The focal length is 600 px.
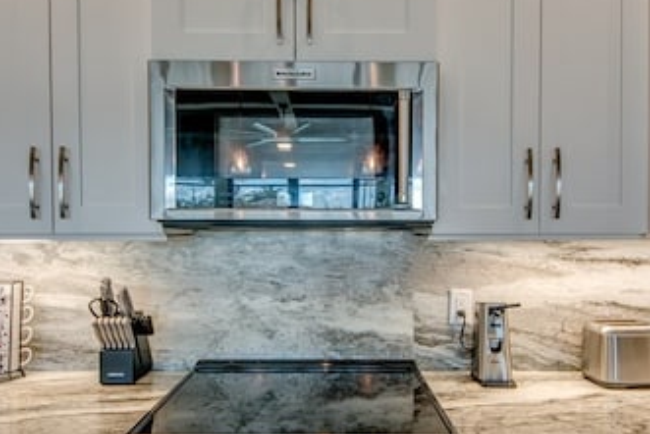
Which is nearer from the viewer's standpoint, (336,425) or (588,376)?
(336,425)

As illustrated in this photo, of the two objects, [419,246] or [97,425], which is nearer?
[97,425]

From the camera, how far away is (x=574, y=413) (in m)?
1.49

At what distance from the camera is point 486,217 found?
162 cm

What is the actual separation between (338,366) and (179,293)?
580 mm

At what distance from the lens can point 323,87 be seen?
1.57 meters

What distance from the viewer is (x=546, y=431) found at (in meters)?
1.36

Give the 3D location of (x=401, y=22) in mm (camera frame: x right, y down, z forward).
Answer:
(204, -507, 1611)

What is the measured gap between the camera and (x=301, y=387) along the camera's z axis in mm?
1726

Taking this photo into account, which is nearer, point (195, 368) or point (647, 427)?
point (647, 427)

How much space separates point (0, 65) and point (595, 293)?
6.30 feet

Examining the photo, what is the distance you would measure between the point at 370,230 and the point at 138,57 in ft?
2.80

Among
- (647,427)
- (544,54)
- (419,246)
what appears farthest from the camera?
(419,246)

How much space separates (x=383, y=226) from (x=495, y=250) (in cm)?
45

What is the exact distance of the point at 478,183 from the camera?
1.62 metres

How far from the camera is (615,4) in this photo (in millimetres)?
1651

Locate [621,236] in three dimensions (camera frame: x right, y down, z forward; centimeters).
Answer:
(82, 6, 162)

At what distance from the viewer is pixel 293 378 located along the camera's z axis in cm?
183

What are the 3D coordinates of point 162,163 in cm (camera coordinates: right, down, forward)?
(-42, -13, 156)

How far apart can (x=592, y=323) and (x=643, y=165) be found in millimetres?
530

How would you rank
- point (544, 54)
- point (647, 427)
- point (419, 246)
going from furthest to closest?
point (419, 246) → point (544, 54) → point (647, 427)

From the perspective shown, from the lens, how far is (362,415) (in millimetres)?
1466

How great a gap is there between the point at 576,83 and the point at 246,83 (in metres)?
0.89
